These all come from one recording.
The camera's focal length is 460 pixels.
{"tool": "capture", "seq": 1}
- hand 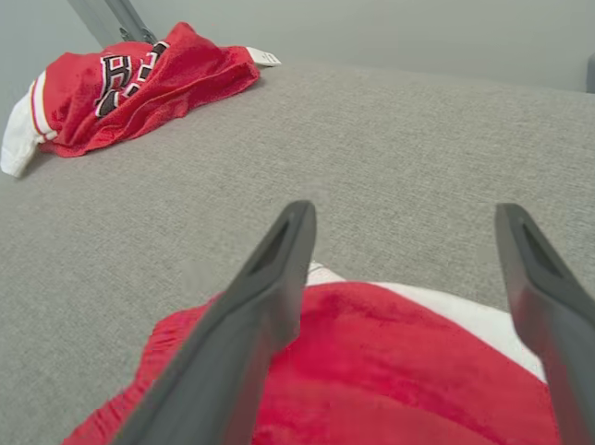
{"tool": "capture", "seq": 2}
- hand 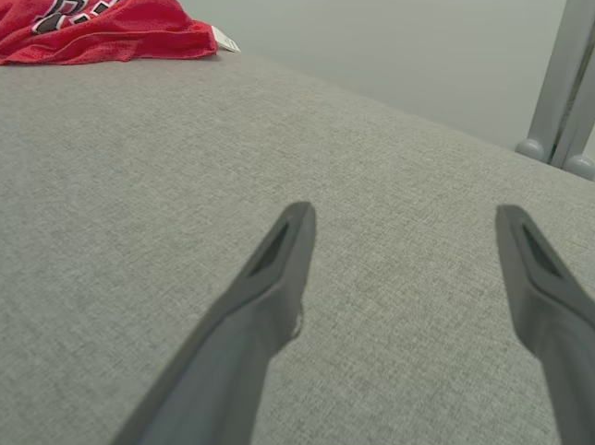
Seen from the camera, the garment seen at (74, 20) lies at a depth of 42.0 centimeters.
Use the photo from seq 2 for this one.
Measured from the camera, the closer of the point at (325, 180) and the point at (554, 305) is the point at (554, 305).
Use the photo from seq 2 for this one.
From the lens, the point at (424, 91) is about 64.5 centimeters away.
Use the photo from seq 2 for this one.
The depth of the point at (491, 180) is 27.9 centimeters.
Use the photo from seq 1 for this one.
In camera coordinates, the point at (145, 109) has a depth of 43.3 centimeters.
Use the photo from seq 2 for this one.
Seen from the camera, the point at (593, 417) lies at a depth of 5.8 centimeters.
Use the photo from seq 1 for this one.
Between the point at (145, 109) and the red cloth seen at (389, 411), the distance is 36.9 centimeters.
